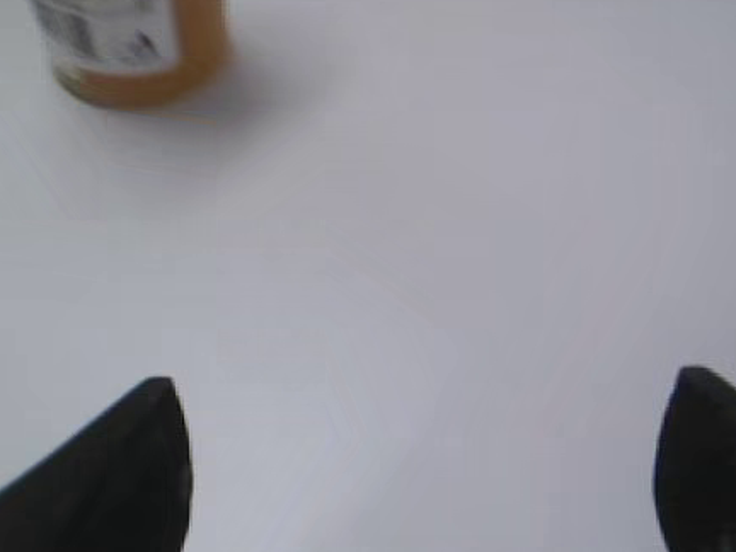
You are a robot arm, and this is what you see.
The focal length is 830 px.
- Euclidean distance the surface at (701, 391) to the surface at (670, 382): 82 mm
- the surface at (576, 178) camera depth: 219 mm
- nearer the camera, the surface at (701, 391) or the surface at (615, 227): the surface at (701, 391)
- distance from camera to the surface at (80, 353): 191 mm
